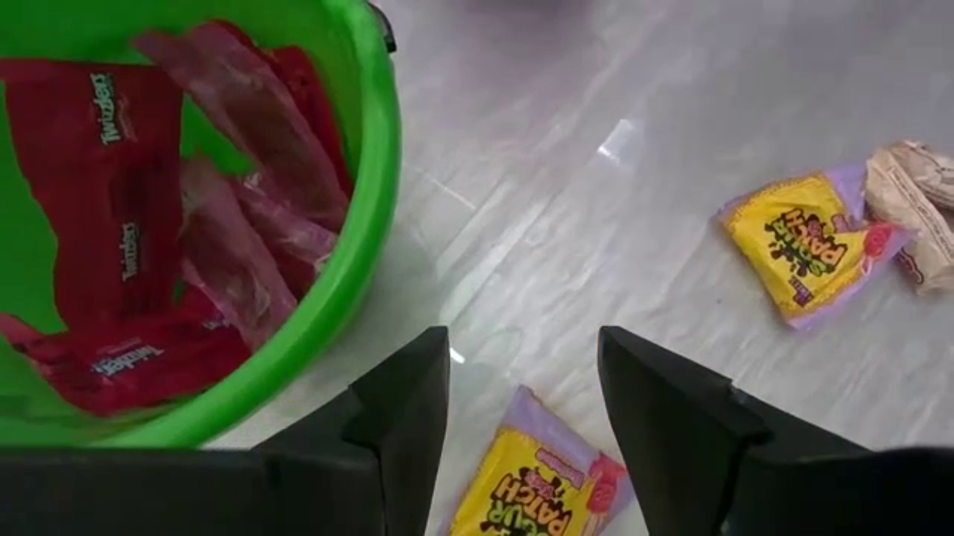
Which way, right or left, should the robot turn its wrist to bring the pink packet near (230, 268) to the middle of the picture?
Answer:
Left
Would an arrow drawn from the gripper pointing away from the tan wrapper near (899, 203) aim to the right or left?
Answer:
Left
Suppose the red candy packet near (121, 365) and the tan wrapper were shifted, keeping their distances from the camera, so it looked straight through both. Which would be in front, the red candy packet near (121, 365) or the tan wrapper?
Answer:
The red candy packet
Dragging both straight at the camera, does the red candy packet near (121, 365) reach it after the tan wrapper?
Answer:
No
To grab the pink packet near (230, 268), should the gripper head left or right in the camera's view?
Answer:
Left
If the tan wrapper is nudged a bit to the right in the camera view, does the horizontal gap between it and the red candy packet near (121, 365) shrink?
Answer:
No
